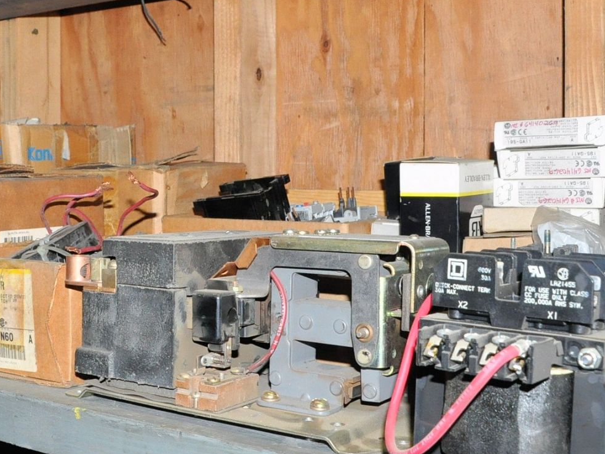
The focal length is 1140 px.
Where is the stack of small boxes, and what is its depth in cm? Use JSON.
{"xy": [554, 174], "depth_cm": 104.4}
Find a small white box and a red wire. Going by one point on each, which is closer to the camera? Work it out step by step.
Small white box: pixel (563, 162), depth: about 103.8 cm
Red wire: pixel (454, 407), depth: about 75.1 cm
Compare the depths: 75.1 < 103.8
Closer: red wire
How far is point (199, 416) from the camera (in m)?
0.912
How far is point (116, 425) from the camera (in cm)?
92.0
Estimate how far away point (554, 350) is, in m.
0.738
